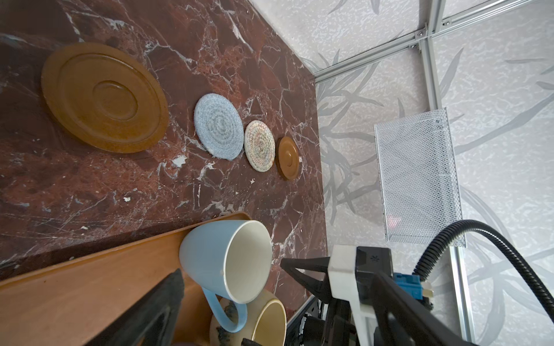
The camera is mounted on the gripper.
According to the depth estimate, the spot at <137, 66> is 9.1 inches from the camera.
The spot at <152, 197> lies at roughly 9.5 inches from the camera.
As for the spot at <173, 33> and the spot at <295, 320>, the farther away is the spot at <295, 320>.
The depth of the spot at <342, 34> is 24.9 inches.
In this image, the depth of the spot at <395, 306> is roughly 2.9 inches.
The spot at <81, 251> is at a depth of 7.3 inches.
